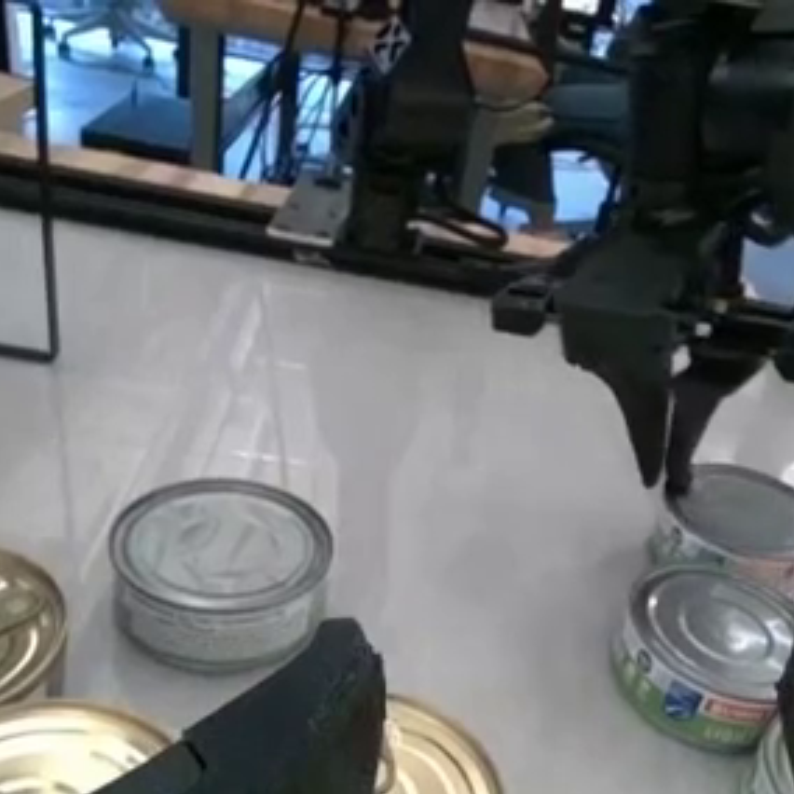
(1) What's the minimum gripper opening that fits around the silver-lidded tin near (222, 540) in meters? Just the number.
Solution: 0.076
(2) From this vantage point, how far off is the silver tin near (700, 647) in meters? Just the number.
Solution: 0.369
